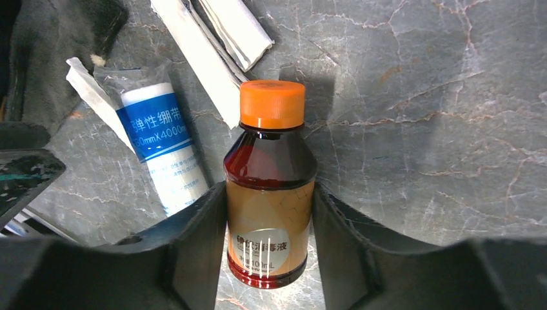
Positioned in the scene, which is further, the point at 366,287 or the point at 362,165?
the point at 362,165

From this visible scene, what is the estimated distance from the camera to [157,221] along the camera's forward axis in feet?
0.787

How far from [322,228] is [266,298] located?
0.128m

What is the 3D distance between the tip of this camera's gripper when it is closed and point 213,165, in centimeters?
5.3

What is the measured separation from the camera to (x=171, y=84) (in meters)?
0.171

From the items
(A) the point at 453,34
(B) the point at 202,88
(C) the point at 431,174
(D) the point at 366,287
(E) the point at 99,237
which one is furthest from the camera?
(E) the point at 99,237

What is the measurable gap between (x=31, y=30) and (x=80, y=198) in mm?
163

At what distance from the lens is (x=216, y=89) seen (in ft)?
0.487

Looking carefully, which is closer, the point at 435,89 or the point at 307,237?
the point at 435,89

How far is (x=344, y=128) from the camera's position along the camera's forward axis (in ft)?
0.449

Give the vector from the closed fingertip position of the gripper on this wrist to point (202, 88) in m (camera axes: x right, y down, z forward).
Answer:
(-0.041, -0.058, 0.019)

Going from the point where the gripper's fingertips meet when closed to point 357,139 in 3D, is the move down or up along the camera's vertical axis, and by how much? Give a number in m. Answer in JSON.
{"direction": "up", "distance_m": 0.025}

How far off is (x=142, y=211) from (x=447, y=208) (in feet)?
0.754

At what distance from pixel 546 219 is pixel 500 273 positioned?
0.385 ft

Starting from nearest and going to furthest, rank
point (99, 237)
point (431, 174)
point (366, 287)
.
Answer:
1. point (366, 287)
2. point (431, 174)
3. point (99, 237)

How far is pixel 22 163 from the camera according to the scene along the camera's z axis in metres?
0.114

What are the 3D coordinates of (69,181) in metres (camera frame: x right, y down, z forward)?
(-0.211, 0.026, 0.289)

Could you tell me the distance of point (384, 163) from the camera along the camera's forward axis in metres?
0.134

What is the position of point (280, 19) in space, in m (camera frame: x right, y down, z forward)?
(0.004, -0.065, 0.133)

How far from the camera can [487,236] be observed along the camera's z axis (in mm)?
127

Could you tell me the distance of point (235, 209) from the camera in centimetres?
12.7

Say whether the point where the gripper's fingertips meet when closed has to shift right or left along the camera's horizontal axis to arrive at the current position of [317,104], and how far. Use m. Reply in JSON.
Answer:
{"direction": "right", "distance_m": 0.024}

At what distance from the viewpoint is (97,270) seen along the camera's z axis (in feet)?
0.138

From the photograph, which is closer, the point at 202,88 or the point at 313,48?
the point at 313,48

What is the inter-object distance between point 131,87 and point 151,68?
21mm

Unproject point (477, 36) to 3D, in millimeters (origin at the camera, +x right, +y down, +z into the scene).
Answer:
(76, -44, 102)

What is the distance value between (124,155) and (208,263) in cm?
16.9
